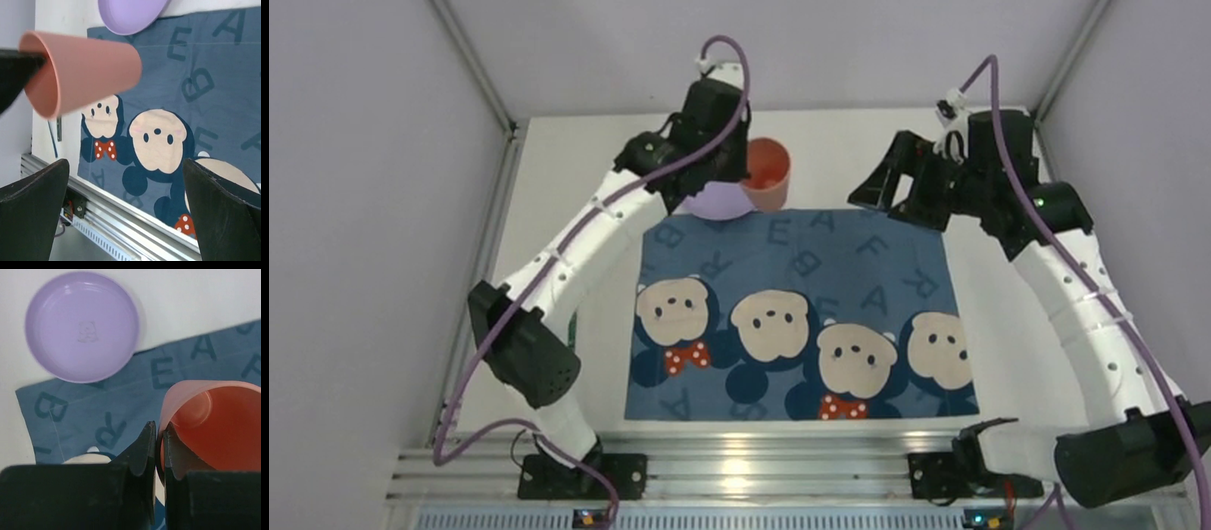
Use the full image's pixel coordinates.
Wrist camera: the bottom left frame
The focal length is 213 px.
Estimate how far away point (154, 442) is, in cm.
10.2
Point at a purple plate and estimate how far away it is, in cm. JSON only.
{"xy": [83, 326], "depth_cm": 39.2}
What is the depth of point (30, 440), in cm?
38.0
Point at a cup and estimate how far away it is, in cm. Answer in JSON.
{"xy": [227, 426], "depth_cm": 19.0}
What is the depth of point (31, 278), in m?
0.39
